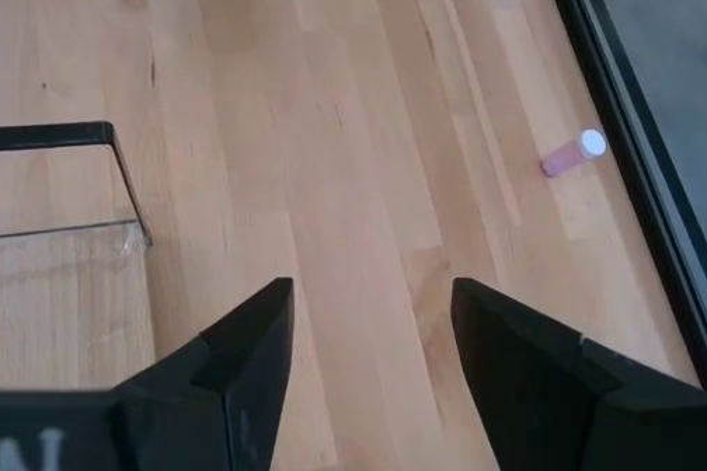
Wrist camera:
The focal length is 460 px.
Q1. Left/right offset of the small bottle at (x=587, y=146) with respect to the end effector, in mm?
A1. Maybe 236 millimeters to the right.

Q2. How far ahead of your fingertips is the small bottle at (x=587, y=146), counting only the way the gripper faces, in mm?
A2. Approx. 331 millimeters.

